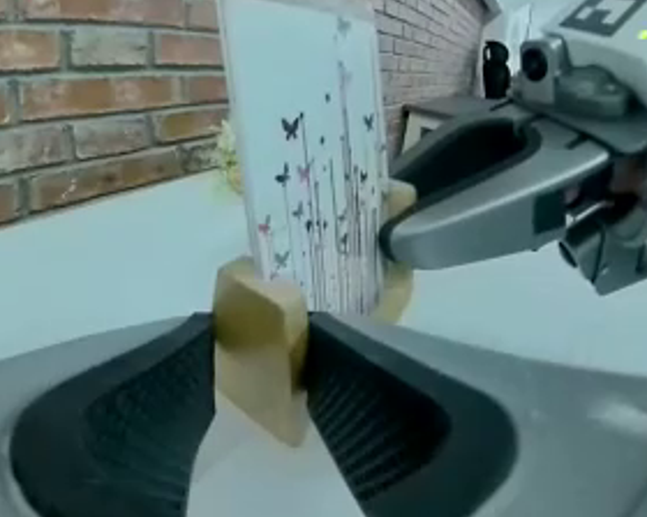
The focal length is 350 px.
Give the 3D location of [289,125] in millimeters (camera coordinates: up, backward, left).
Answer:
(42, -105, 10)

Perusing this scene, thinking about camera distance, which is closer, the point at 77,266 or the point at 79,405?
the point at 79,405

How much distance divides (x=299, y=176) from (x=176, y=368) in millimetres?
69

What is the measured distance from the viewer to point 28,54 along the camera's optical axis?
0.257 meters

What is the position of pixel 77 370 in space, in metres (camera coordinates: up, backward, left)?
(-0.029, -0.071, 0.054)

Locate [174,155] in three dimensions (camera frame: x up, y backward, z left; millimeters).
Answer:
(155, -503, 236)

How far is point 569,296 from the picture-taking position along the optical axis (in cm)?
31.2

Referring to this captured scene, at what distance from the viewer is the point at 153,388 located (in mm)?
85

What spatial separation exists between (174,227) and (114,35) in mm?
273

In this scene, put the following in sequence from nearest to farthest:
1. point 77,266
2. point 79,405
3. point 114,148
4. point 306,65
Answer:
point 79,405 → point 306,65 → point 77,266 → point 114,148

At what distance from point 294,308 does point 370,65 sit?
9.8cm

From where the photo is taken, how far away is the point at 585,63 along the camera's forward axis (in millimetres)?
140

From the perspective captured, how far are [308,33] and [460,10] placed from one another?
84.18 inches

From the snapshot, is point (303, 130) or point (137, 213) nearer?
point (303, 130)

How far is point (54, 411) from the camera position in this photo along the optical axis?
0.187 ft

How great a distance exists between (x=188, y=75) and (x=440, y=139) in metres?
0.432

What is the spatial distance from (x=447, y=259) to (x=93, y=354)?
121 mm

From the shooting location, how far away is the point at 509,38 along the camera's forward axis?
2247 millimetres

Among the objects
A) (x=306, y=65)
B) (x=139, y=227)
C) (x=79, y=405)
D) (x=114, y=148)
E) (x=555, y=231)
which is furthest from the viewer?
(x=114, y=148)

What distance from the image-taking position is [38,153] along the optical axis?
32.5 cm

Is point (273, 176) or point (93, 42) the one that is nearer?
point (273, 176)

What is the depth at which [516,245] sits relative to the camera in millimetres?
133

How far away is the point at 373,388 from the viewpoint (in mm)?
95
